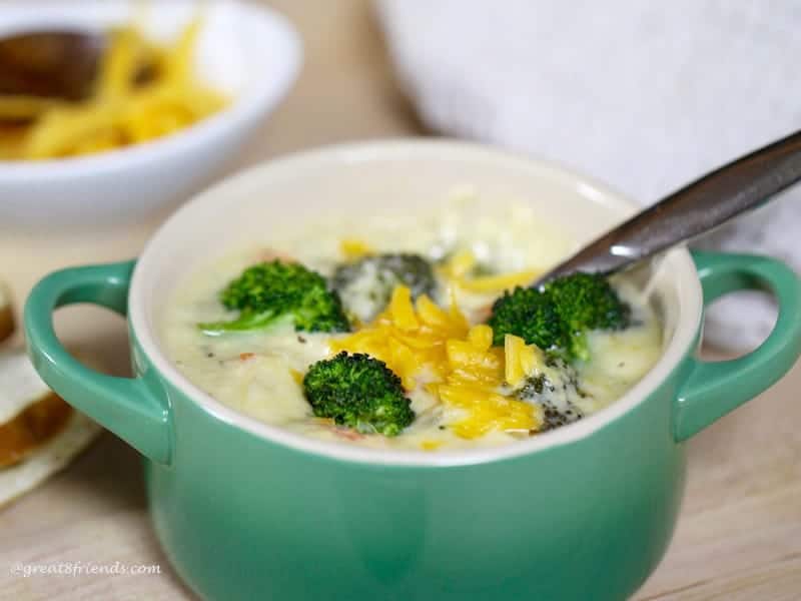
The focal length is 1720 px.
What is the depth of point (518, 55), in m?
0.454
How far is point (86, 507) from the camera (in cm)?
36.3
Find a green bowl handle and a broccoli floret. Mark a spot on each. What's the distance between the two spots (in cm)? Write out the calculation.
Green bowl handle: at (88, 383), depth ~ 32.0 cm
Broccoli floret: at (280, 301), depth ~ 34.9 cm
Gap in the image plane ~ 3.7 cm
Depth gap = 34.9 - 32.0 = 2.9 cm
Straight-line distance = sqrt(gap in the image plane**2 + depth gap**2) = sqrt(3.7**2 + 2.9**2) = 4.7 cm
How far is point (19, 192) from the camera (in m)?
0.415
